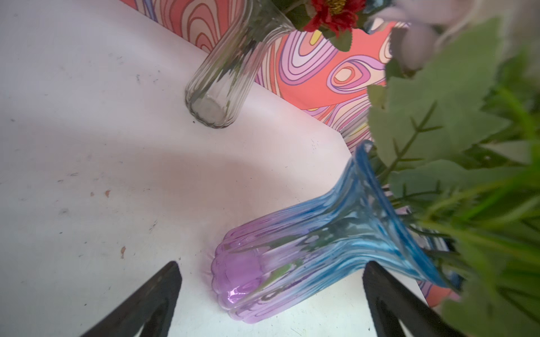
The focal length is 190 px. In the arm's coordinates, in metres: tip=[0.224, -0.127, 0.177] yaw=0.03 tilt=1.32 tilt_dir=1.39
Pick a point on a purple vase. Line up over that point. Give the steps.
Purple vase: at (292, 262)
Spot straight below the gripper: (164, 317)
Error right in the image ≈ 0.062 m
Error up in the image ≈ 0.029 m
Image right, in the arm's axes = (cos(yaw), sin(yaw)) = (cos(0.03), sin(0.03)) = (1.000, 0.030)
Image up, in the arm's axes = (-sin(yaw), cos(yaw)) = (-0.030, 1.000)
Move = error right × image right + error up × image up = 0.062 × (1.000, 0.030) + 0.029 × (-0.030, 1.000) = (0.061, 0.031) m
Target = tip + move = (0.224, -0.127) + (0.061, 0.031) = (0.285, -0.096) m
Distance to move = √(0.061² + 0.031²) = 0.068 m
Lined up already (within 0.02 m)? 0.068 ≥ 0.02, so no
